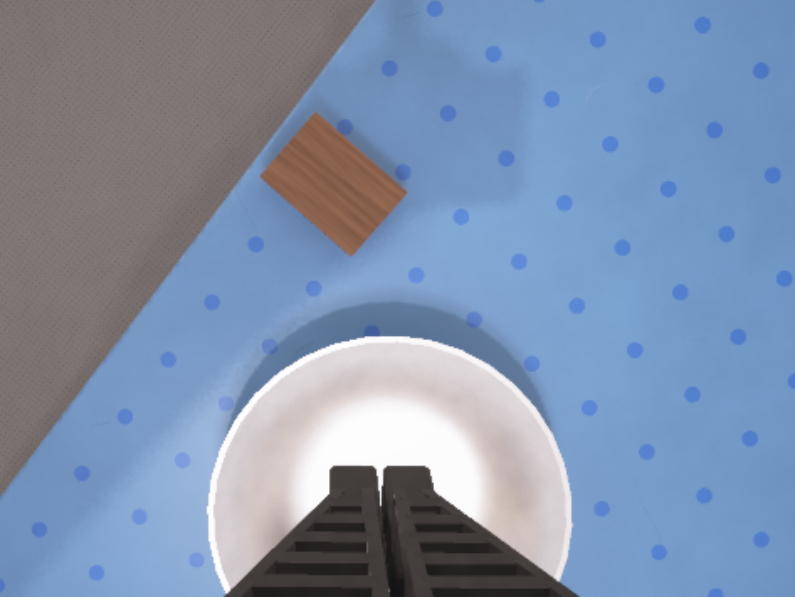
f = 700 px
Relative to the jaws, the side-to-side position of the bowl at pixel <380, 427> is 2 cm right.
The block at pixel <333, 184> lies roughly 27 cm from the fingertips.
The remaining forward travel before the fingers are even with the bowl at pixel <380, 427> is 25 cm.
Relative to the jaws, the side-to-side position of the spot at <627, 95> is 17 cm right.
